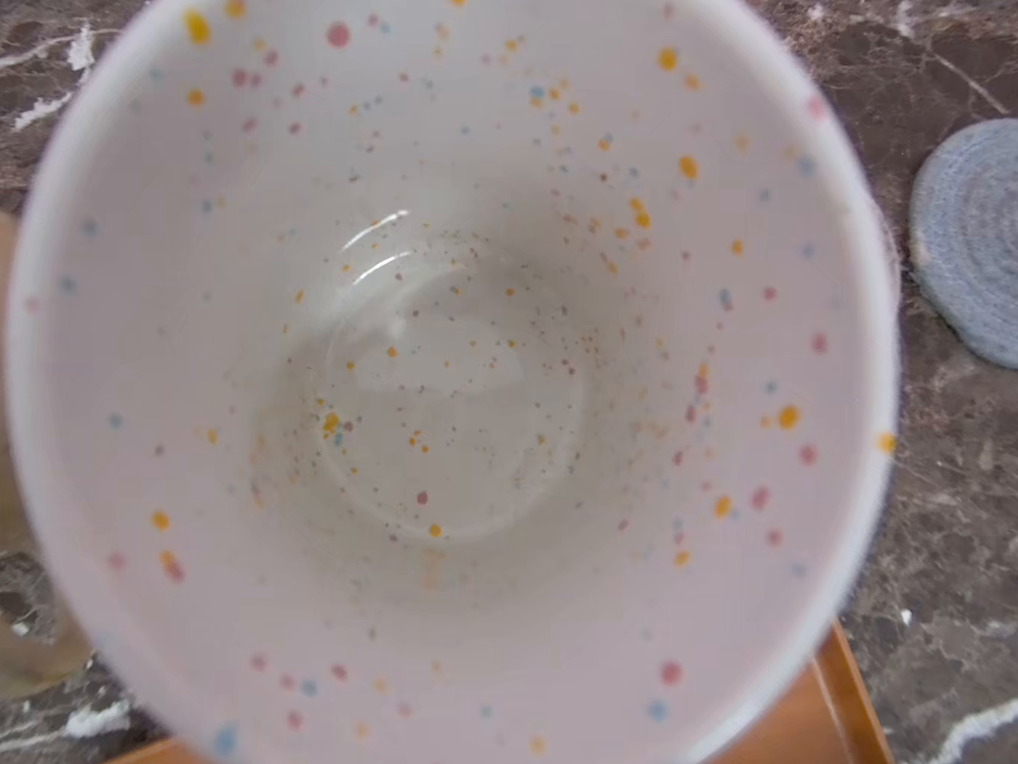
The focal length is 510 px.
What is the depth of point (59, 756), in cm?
19.3
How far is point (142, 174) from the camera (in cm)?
5.6
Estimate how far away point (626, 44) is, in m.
0.061
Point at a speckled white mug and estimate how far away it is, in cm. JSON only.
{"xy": [451, 326], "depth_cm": 14.2}
